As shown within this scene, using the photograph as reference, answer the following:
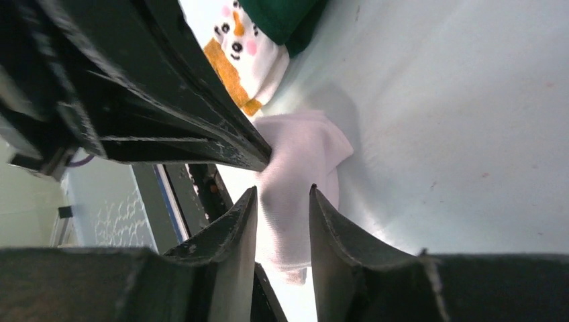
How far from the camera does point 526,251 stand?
11.5 cm

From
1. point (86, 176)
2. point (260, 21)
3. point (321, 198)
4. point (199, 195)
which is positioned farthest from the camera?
point (86, 176)

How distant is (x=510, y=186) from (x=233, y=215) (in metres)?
0.11

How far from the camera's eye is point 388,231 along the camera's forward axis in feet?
0.51

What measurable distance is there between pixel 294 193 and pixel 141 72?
9.0 centimetres

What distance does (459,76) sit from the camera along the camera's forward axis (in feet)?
0.42

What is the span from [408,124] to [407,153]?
1.5 cm

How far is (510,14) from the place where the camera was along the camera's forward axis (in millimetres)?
116

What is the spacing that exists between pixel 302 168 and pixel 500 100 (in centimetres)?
9.2

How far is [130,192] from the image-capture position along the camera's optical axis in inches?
15.86

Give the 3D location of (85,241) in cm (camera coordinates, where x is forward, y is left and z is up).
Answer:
(59.3, 41.8, -16.6)

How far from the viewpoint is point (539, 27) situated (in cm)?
11.0

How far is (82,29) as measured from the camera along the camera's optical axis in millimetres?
70

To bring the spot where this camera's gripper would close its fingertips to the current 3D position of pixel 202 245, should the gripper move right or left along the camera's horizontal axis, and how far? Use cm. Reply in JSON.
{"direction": "left", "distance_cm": 2.1}

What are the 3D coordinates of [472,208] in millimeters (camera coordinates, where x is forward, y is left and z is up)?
(128, -82, -21)

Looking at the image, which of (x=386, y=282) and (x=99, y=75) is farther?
(x=99, y=75)

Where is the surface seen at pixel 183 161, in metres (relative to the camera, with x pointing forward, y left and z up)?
(0.149, 0.053, 0.000)

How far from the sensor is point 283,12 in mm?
171

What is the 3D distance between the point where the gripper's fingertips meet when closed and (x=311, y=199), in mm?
20

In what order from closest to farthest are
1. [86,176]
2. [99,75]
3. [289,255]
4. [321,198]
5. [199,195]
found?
[99,75]
[321,198]
[289,255]
[199,195]
[86,176]

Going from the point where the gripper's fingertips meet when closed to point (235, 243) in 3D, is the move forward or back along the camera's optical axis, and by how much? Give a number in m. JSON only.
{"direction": "back", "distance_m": 0.069}

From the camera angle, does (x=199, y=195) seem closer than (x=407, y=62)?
No

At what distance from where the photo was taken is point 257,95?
199 mm

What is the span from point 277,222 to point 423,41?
0.377ft

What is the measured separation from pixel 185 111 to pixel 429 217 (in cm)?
12.2

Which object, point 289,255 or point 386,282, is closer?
point 386,282

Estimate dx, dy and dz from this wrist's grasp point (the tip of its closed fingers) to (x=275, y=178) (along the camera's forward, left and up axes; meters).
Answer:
(0.001, 0.004, 0.008)
